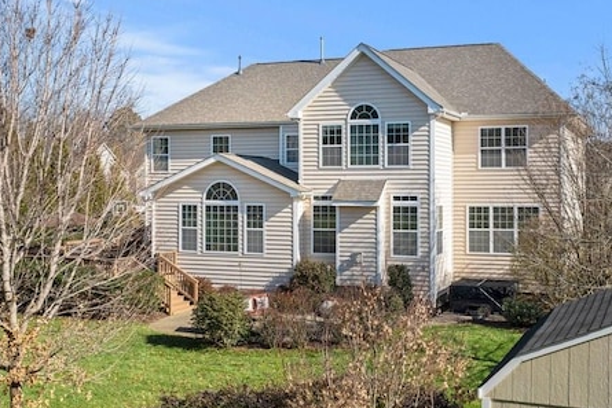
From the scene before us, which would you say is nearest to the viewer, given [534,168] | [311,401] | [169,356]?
[311,401]

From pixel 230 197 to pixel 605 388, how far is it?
17598 mm

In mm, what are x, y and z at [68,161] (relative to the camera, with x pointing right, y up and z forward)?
(-3199, 576, 9165)

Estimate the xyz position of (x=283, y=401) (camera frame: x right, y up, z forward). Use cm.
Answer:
(-30, -274, 913)

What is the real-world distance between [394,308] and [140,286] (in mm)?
7370

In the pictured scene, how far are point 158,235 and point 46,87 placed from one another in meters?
15.2

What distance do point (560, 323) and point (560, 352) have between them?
1.02 m

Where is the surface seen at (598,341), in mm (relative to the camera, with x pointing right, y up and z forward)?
(2725, -1282, 5922)

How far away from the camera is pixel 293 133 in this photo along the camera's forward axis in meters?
24.3

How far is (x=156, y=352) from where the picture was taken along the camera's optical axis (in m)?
15.7

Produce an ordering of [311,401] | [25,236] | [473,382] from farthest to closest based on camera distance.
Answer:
[473,382], [25,236], [311,401]

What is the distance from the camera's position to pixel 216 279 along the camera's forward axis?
22.8 metres

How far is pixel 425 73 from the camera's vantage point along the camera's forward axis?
2458 centimetres

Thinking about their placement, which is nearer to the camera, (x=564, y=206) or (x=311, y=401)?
(x=311, y=401)

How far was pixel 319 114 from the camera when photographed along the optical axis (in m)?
21.6

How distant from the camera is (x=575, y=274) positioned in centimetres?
1415

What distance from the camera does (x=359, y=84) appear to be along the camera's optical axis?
2098cm

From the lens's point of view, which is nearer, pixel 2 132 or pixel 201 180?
pixel 2 132

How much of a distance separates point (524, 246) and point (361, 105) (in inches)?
281

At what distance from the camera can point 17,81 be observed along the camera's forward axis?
28.3 ft

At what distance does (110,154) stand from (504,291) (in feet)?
44.4

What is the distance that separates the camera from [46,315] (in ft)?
30.6

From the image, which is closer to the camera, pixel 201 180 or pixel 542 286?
pixel 542 286
